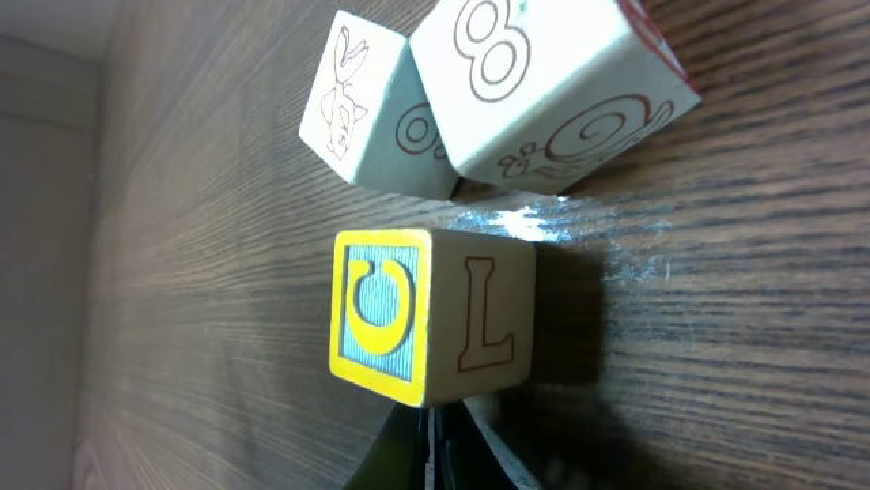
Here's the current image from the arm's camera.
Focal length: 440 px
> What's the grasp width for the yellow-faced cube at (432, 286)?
Around 2.8 cm, I'd say.
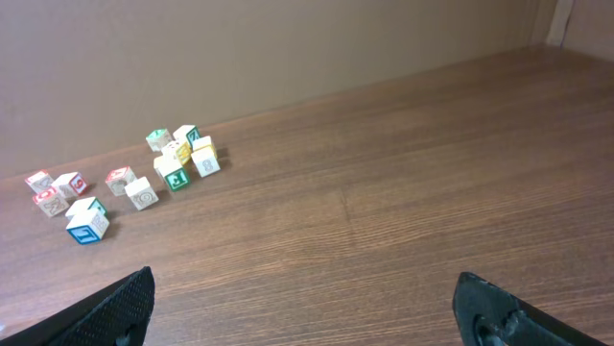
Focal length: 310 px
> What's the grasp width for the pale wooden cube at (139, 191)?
Around 3.0 cm, I'd say.
